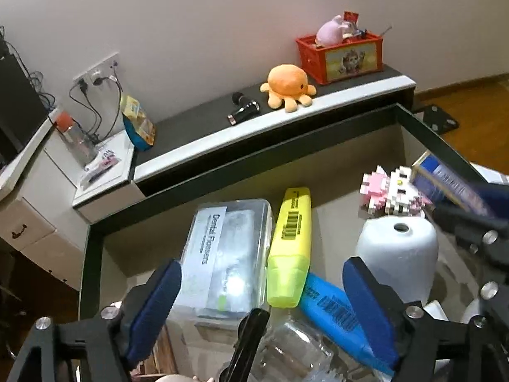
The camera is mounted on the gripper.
Question: how wide the yellow highlighter is (cm)? Tell me briefly.
Answer: Maybe 2.5cm.

Question: Depth estimate for the yellow highlighter, please. (Unit: cm) Tell me briefly.
Answer: Around 15.9cm.

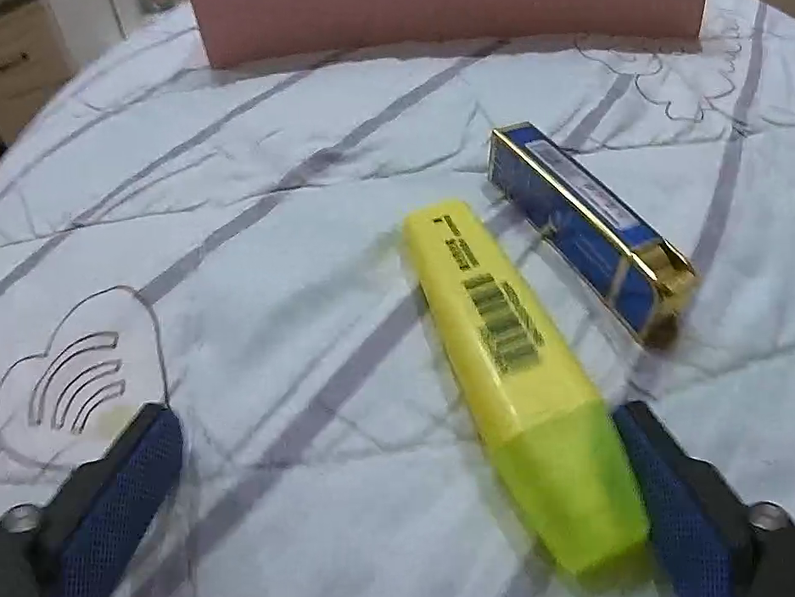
Question: Depth estimate for the yellow highlighter, please. (Unit: cm) Tell me briefly.
Answer: Around 9.2cm.

